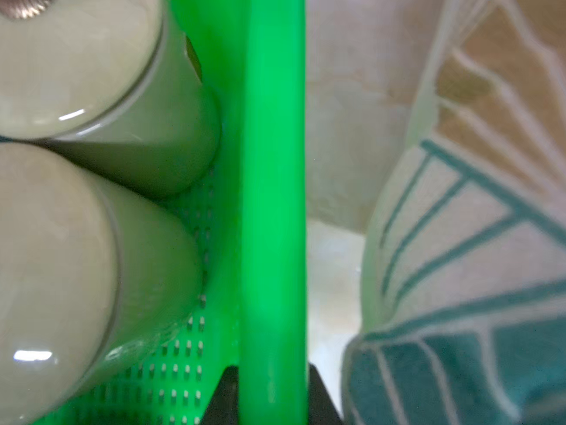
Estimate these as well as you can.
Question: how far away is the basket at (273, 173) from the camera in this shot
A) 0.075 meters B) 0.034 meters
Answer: A

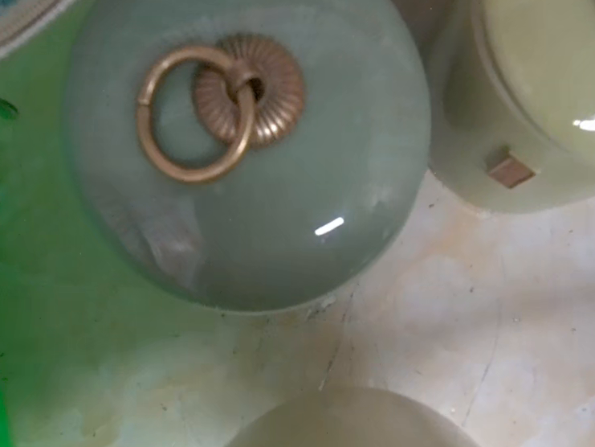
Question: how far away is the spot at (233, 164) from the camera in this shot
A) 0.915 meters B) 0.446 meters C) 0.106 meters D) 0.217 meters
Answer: C

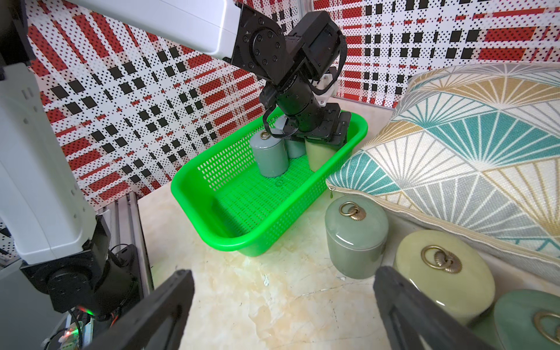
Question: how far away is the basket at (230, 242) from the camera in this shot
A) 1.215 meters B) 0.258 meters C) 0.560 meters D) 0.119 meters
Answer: B

